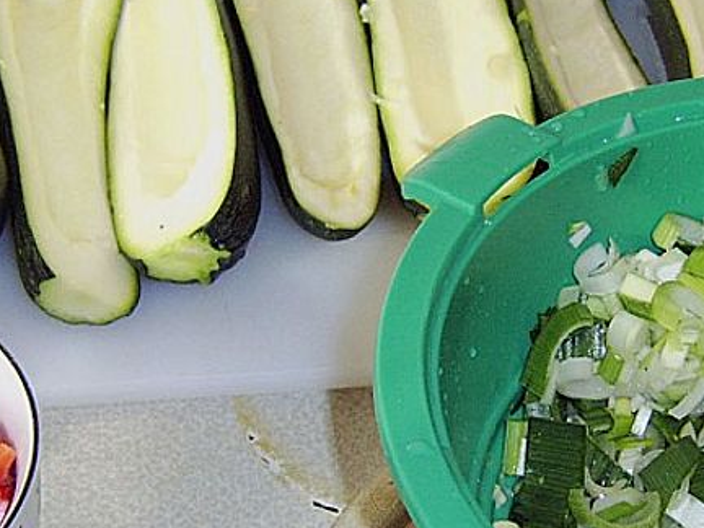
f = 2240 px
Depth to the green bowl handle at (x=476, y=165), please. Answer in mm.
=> 719 mm
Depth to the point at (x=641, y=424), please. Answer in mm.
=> 773 mm
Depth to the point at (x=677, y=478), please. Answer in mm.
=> 754 mm
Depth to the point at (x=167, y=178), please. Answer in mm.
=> 912 mm
